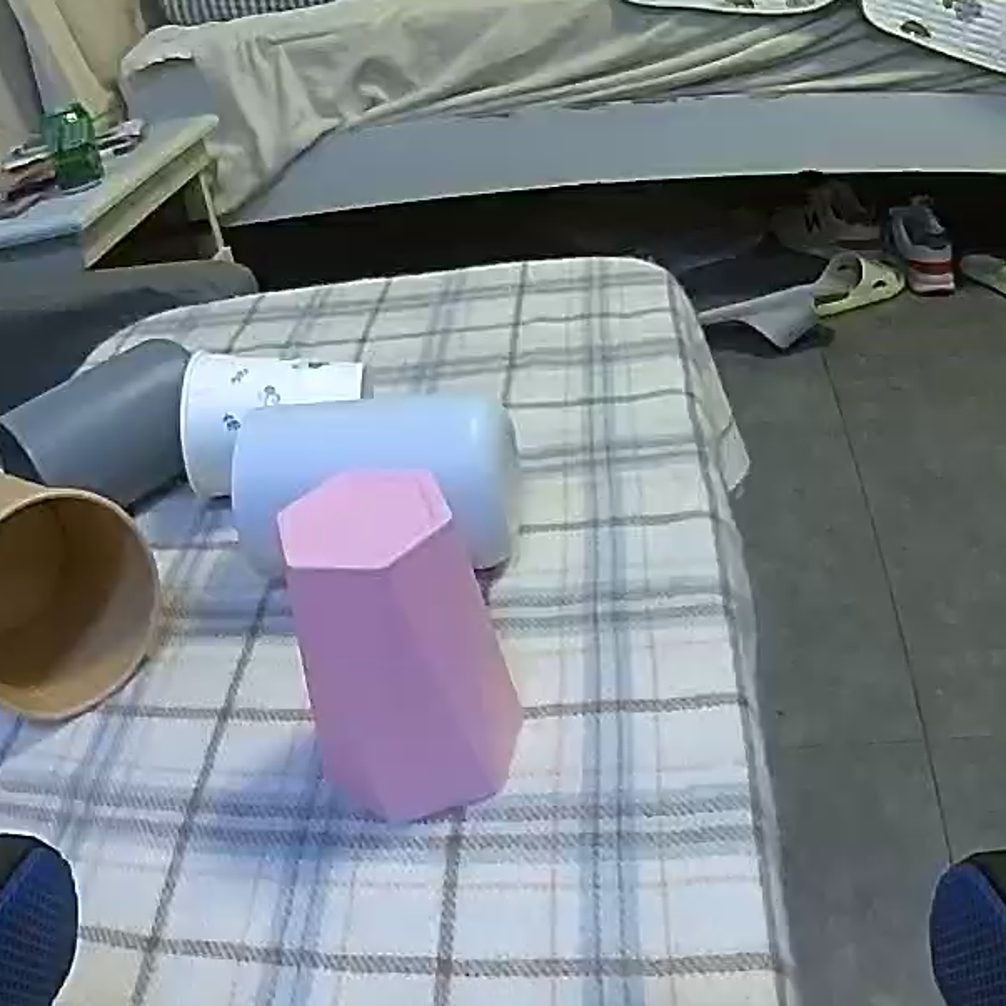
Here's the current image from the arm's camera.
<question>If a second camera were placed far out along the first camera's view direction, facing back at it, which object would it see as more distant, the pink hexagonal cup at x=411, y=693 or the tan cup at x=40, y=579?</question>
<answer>the pink hexagonal cup</answer>
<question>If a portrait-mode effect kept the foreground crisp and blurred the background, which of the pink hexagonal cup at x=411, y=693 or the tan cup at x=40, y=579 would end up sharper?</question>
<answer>the pink hexagonal cup</answer>
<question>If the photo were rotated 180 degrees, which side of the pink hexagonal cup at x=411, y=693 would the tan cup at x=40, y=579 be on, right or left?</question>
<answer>right</answer>
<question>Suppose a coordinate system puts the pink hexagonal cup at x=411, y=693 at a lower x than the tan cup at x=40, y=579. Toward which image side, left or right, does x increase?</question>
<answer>left</answer>
